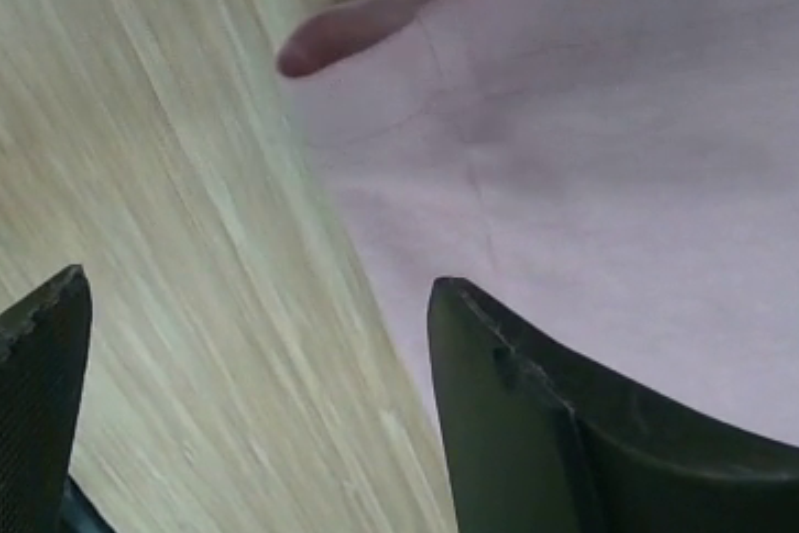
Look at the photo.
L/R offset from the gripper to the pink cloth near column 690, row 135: Right by 7.8 centimetres.
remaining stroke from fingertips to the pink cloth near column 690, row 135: 2.6 centimetres.
